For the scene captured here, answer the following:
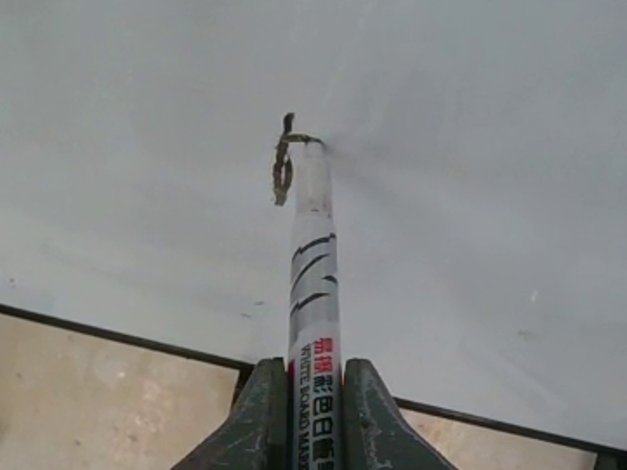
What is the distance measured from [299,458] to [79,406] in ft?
0.78

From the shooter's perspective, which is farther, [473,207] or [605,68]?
[473,207]

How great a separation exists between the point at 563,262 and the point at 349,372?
0.10 metres

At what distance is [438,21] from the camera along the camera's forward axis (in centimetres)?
15.8

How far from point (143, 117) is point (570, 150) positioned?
106mm

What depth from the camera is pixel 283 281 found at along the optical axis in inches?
9.40

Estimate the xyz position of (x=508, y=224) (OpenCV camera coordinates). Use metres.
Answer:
(0.052, -0.003, 0.198)

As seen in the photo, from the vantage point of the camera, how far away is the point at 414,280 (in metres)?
0.22

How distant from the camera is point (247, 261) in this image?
0.23m

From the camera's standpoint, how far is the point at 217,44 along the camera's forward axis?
17.4cm

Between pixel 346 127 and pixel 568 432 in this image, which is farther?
pixel 568 432

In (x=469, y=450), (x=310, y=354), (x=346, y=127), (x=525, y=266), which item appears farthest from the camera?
(x=469, y=450)

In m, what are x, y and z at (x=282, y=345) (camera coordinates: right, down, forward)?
(-0.011, 0.040, 0.269)

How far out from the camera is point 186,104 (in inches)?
7.46

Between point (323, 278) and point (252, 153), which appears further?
point (252, 153)

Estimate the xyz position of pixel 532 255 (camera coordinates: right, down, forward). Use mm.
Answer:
(61, 6, 206)

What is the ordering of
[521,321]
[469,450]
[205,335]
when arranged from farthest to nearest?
1. [469,450]
2. [205,335]
3. [521,321]

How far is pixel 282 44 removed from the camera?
170 mm

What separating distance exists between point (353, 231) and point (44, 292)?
4.84 inches

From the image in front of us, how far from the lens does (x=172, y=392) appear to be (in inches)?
12.09

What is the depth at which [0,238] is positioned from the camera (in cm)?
24.8

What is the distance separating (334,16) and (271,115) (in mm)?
33

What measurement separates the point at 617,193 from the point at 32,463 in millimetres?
252
